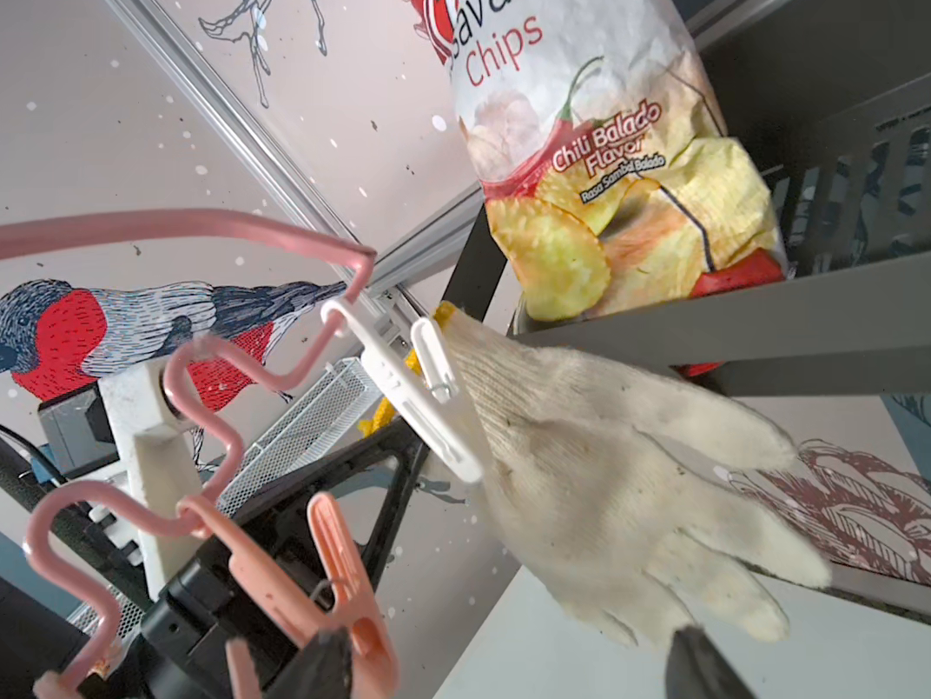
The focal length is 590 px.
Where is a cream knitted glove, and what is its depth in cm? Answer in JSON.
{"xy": [629, 532], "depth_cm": 24.3}
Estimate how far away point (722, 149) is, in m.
0.22
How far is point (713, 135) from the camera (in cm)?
22.4
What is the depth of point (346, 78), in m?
0.57
